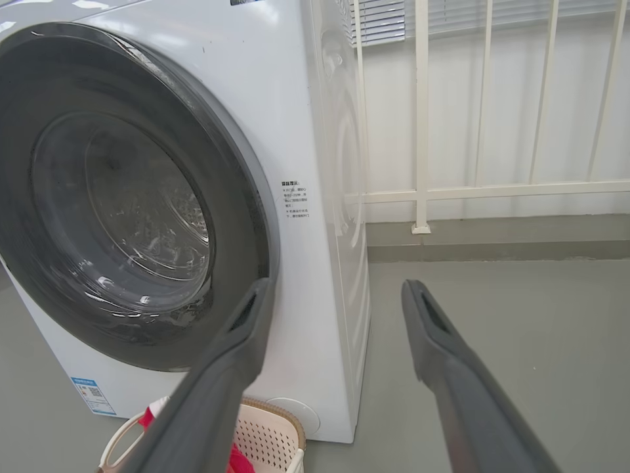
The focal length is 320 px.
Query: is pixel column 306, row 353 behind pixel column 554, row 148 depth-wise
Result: nope
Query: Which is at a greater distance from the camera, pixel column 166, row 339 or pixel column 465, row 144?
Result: pixel column 465, row 144
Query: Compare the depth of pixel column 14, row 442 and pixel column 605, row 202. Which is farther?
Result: pixel column 605, row 202
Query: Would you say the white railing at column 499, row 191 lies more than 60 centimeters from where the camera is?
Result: yep
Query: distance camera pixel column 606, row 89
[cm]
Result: 102.4 centimeters
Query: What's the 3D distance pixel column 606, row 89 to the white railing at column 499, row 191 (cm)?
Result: 44.6 centimeters
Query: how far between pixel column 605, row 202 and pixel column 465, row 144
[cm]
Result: 58.7 centimeters
